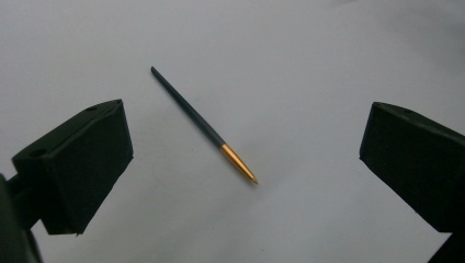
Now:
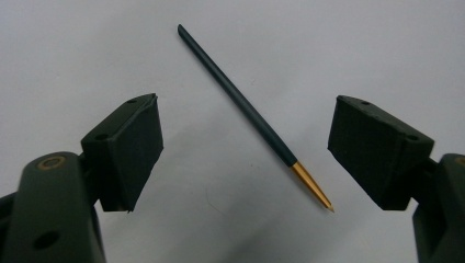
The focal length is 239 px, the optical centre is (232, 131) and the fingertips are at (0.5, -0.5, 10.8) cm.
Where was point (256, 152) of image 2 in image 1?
[196, 141]
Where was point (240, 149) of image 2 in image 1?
[184, 138]
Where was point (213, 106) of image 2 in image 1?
[169, 113]
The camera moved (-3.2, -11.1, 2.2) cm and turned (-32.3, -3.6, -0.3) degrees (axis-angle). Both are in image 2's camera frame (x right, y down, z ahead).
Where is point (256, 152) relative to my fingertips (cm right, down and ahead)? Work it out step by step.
Same point in image 1: (196, 141)
Lens distortion: small
Corrected for the turn = (196, 141) rotated by (32.3, 3.6, 0.3) degrees = (208, -6)
Disparity in y = -6 - 152 = -158 px
Pixels from centre = -6 - 131 = -137 px
Depth = (focal length * move down - pixels from centre * move ahead) / disparity = (239 * (-11.1) - (-137) * 2.2) / (-158) = (-2652.9 - (-301.4)) / (-158) = -2351.5 / (-158) = 14.9 cm
Right of the camera = (x - centre x) * depth / focal length = (256 - 232) * 14.9 / 239 = 1.5 cm
Down from the camera = (y - centre y) * depth / focal length = (152 - 131) * 14.9 / 239 = 1.3 cm
From the fingertips = (right, down, depth) - fingertips = (1.5, 1.3, 14.9) - (0.5, -0.5, 10.8) = (1.0, 1.8, 4.1) cm
Between the fingers? no
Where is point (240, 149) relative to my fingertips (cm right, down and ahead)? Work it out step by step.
Same point in image 1: (184, 138)
Lens distortion: small
Corrected for the turn = (184, 138) rotated by (32.3, 3.6, 0.3) degrees = (194, -10)
Disparity in y = -10 - 149 = -159 px
Pixels from centre = -10 - 131 = -141 px
Depth = (focal length * move down - pixels from centre * move ahead) / disparity = (239 * (-11.1) - (-141) * 2.2) / (-159) = (-2652.9 - (-310.2)) / (-159) = -2342.7 / (-159) = 14.7 cm
Right of the camera = (x - centre x) * depth / focal length = (240 - 232) * 14.7 / 239 = 0.5 cm
Down from the camera = (y - centre y) * depth / focal length = (149 - 131) * 14.7 / 239 = 1.1 cm
From the fingertips = (right, down, depth) - fingertips = (0.5, 1.1, 14.7) - (0.5, -0.5, 10.8) = (0.0, 1.6, 3.9) cm
Between the fingers? no
